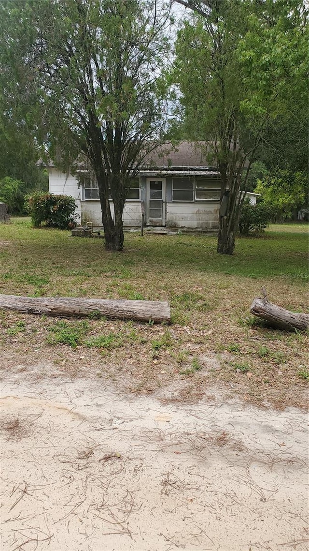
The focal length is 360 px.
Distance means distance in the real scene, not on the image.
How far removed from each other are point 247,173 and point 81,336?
763 cm

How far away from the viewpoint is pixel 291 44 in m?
5.49

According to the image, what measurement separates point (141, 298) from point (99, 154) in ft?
19.4

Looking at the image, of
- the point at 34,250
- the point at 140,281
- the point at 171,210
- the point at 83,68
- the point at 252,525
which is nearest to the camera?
the point at 252,525

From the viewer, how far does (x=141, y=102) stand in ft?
28.1

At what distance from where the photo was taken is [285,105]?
7082 mm

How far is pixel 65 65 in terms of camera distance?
8.50 metres

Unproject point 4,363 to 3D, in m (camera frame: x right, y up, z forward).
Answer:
(-1.57, -0.91, 3.72)

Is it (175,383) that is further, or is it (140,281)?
(140,281)

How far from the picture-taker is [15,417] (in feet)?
9.11

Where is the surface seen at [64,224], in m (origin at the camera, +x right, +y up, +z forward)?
(-4.39, 2.51, 17.47)

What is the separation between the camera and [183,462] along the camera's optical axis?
2324mm

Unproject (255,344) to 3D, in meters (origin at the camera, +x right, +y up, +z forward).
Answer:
(1.20, -0.82, 4.24)

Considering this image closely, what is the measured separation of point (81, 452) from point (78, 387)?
3.03 ft

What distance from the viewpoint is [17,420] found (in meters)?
2.74

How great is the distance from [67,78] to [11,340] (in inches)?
265

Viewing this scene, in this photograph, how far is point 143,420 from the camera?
9.11ft

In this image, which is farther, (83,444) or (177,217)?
(177,217)

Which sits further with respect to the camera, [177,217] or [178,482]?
[177,217]

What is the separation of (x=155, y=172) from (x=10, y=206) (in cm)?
2127

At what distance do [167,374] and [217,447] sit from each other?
111 cm

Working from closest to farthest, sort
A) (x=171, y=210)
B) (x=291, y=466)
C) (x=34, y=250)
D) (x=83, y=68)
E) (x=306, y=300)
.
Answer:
(x=291, y=466) → (x=306, y=300) → (x=83, y=68) → (x=34, y=250) → (x=171, y=210)

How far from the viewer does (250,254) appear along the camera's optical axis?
11.7 meters
